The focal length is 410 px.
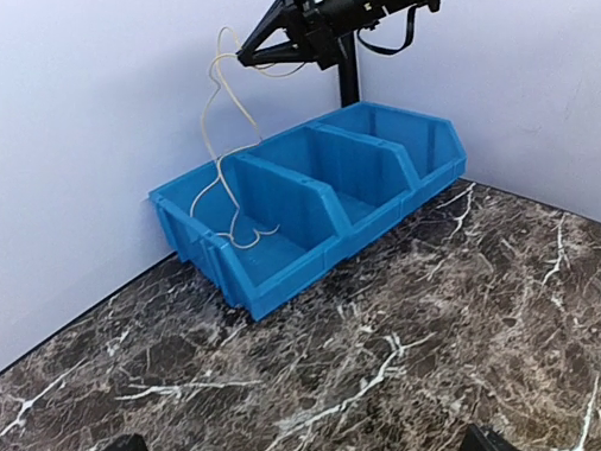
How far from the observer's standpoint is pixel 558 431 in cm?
29.6

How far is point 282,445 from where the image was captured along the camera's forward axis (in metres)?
0.338

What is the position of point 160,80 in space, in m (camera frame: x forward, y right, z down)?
(0.542, -0.201, -0.212)

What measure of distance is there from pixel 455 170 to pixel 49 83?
62.1 cm

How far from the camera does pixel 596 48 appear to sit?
1.571ft

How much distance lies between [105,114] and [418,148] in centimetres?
52.7

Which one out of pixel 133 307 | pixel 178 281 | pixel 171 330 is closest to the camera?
pixel 171 330

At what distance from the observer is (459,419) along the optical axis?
0.333 meters

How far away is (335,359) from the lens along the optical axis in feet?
1.372

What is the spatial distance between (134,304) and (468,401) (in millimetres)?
439

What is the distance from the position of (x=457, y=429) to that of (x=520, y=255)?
0.935 ft

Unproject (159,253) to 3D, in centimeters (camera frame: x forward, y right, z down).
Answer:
(62.7, -22.6, 4.4)

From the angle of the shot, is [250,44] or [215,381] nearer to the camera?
[250,44]

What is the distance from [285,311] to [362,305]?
9.4 centimetres

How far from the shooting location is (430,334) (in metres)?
0.426

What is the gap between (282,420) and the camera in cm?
36.1

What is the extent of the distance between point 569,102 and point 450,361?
1.581ft

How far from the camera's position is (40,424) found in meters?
0.366

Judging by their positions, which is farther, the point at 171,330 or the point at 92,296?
the point at 92,296

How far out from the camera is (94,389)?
407mm

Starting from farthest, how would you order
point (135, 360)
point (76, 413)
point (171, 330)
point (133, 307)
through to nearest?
point (133, 307), point (171, 330), point (135, 360), point (76, 413)

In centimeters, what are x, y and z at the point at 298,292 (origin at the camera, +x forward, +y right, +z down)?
(47.8, -0.2, 7.9)

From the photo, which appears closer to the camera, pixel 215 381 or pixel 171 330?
pixel 215 381
